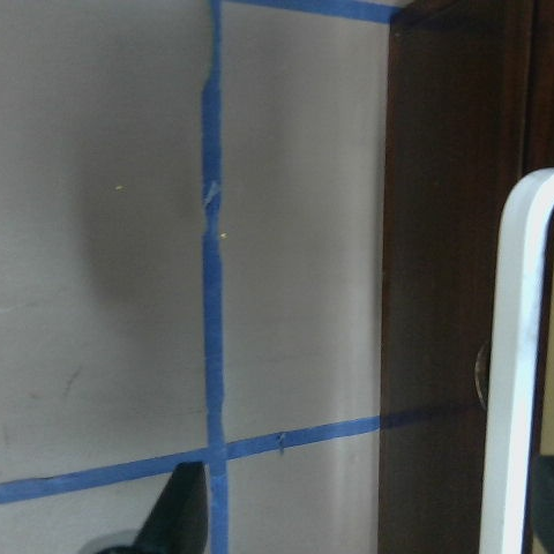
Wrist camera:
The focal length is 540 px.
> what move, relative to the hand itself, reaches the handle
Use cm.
5.0 centimeters to the right, 8.3 centimeters up, 0.7 centimeters forward
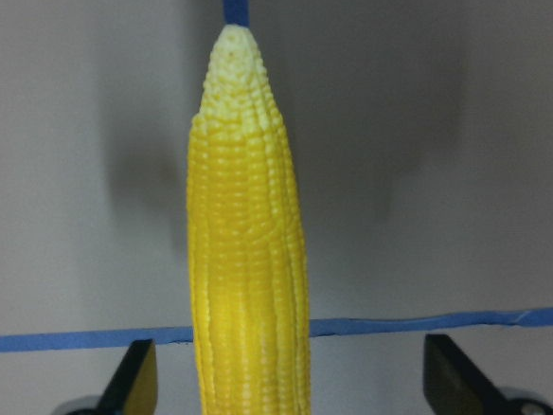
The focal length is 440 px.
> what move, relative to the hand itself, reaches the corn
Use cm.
1.5 centimeters to the left, 3.9 centimeters up, 0.2 centimeters forward
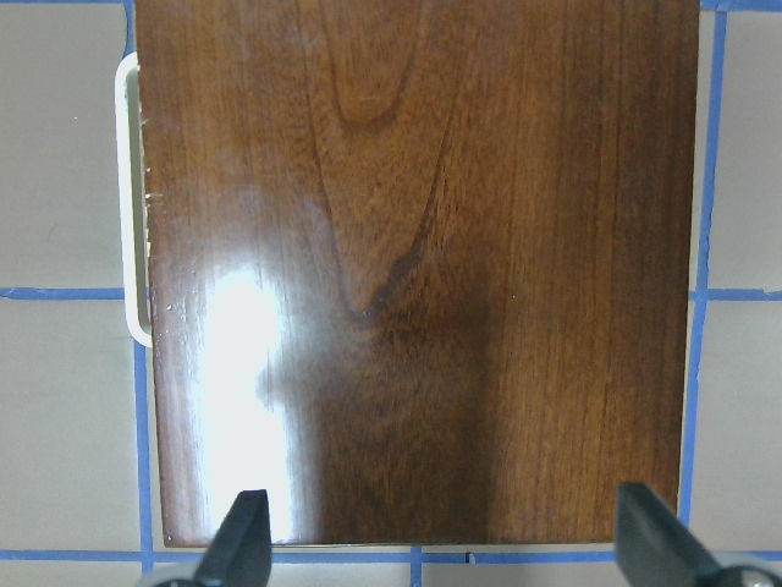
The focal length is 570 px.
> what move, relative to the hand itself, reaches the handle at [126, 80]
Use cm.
16.1 centimeters to the left, 15.8 centimeters up, 16.9 centimeters forward
